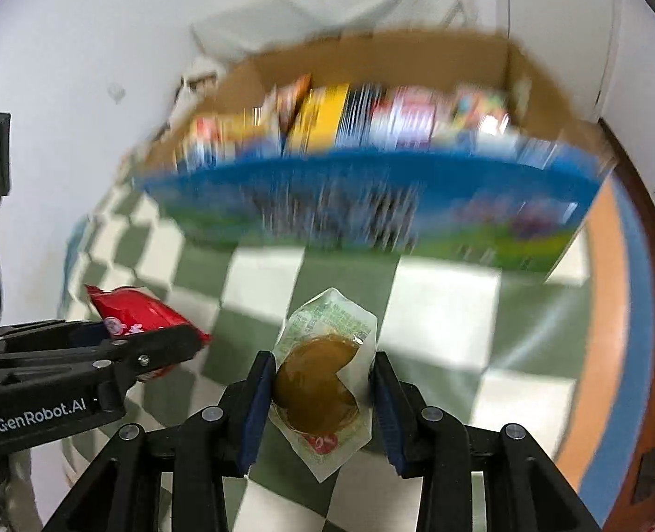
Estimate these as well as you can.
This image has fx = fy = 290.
### What's the distance from my viewpoint to the spot at pixel 338,39? (in inches)
10.2 in

### Estimate the true distance between the spot at pixel 527,412 and the spot at pixel 201,310. (in inches)
10.8 in

### For this photo, is the spot at pixel 201,310 or the spot at pixel 496,265 closer to the camera?
The spot at pixel 496,265

